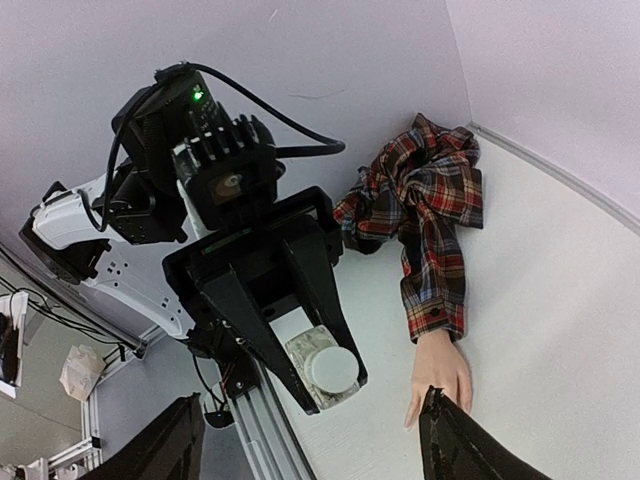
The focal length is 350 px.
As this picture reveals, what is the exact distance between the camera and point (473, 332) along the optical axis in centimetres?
49.8

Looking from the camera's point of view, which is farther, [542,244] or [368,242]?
[368,242]

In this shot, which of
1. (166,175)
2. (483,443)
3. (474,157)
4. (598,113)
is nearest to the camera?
(483,443)

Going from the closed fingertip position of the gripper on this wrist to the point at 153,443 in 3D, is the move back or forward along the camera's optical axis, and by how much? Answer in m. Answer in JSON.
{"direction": "back", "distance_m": 0.032}

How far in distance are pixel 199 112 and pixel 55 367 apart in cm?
127.7

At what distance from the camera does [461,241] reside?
612 millimetres

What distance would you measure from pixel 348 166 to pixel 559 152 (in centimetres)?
47.6

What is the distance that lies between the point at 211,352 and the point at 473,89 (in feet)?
2.715

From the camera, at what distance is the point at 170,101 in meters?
0.180

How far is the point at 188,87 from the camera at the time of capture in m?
0.185

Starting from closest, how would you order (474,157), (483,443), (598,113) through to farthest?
(483,443)
(598,113)
(474,157)

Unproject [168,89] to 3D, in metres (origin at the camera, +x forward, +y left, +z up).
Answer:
(0.190, 0.091, 0.095)

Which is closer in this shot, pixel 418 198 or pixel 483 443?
pixel 483 443

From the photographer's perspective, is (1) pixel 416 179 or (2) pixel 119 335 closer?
(1) pixel 416 179

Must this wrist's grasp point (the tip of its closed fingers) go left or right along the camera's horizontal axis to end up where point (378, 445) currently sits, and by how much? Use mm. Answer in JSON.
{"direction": "right", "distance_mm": 97}

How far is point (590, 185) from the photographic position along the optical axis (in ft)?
1.797

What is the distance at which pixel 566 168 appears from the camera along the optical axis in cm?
59.4

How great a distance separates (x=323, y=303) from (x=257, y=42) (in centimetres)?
52.9

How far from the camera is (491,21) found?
52.8 cm

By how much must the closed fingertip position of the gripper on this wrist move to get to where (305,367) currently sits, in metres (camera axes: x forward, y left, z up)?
(0.044, 0.005, -0.002)

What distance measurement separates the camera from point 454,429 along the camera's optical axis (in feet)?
0.234

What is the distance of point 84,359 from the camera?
772mm

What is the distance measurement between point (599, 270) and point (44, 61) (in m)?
0.982

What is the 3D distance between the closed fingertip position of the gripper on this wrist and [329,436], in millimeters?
475

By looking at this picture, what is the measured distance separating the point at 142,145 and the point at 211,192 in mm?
112

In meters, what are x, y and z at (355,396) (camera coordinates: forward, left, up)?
(0.518, -0.069, -0.253)

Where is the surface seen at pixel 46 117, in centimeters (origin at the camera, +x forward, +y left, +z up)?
(43.5, 44.8, 20.7)
